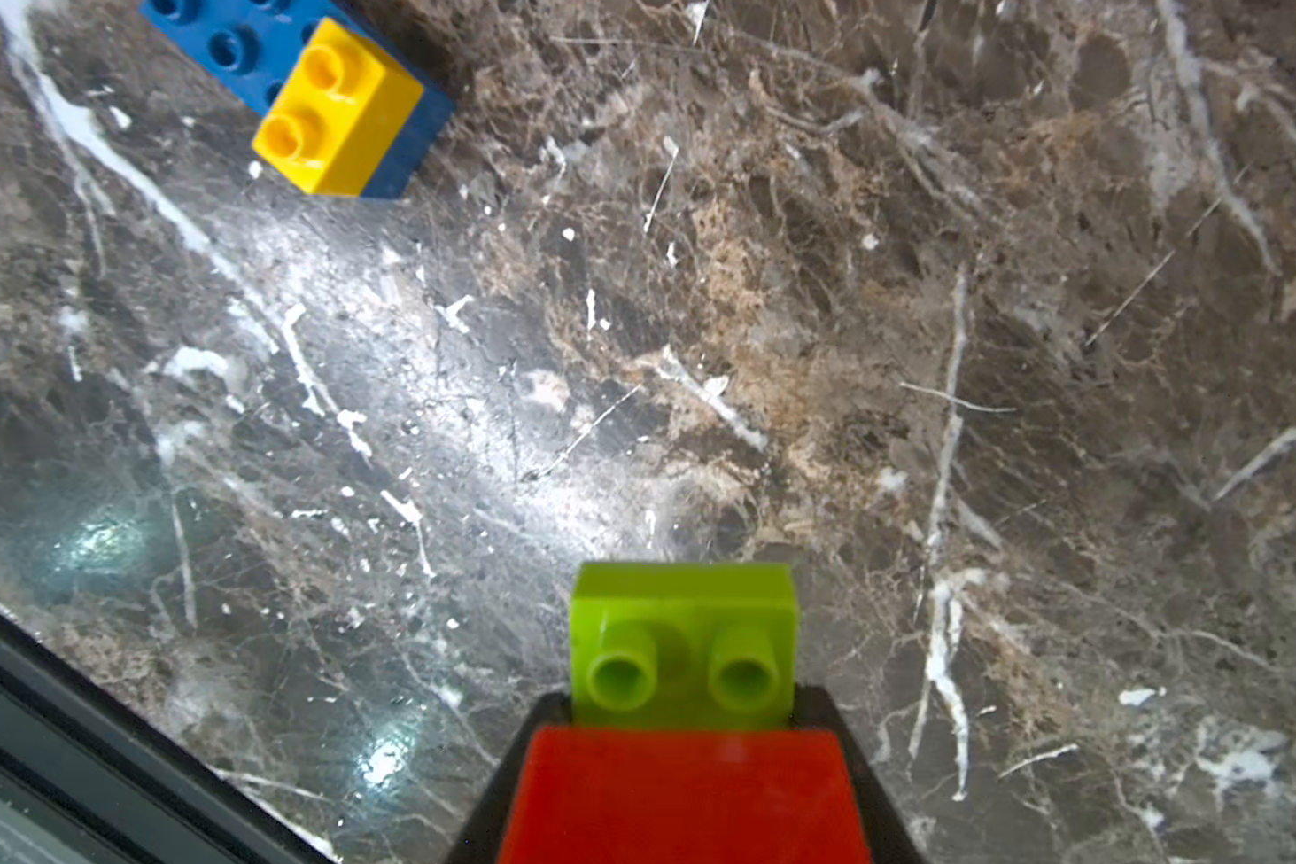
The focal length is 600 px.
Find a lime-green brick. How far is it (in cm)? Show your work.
Location: (685, 644)
Edge pixels: (570, 645), (796, 647)
Size in pixels = √((796 − 570)² + (647 − 645)²) = 226 px
Physical size ≈ 3.1 cm
Distance = focal length × physical size ÷ size in pixels = 600 × 3.1 ÷ 226 = 8.2 cm
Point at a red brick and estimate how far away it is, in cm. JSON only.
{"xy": [685, 819], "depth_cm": 6.0}
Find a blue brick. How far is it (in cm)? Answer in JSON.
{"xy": [228, 9], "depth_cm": 14.3}
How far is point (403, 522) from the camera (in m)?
0.19
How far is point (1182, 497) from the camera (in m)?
0.18
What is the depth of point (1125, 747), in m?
0.21
